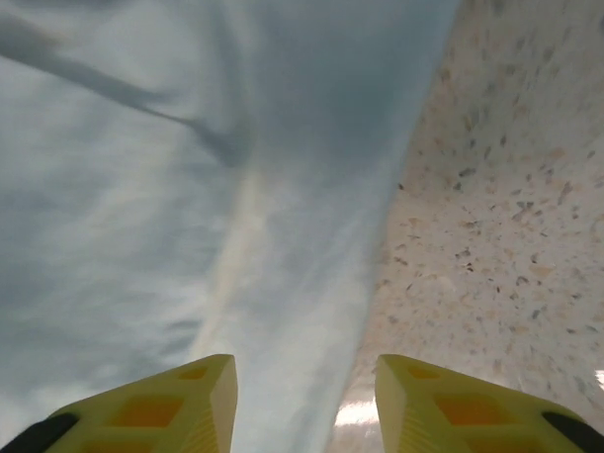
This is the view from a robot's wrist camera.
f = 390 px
whether the surface at [316, 368] is farther from the viewer than the surface at [426, 371]
(Y/N) Y.
Farther one, the surface at [504, 177] or the surface at [212, 128]? surface at [212, 128]
Pick the nearer of the surface at [37, 95] and the surface at [364, 202]. surface at [364, 202]
What distance is the surface at [217, 331] from the camera at, in metres? Just the number. 0.165
Distance, the surface at [364, 202] to the surface at [426, 371], in metres? Just the number. 0.067
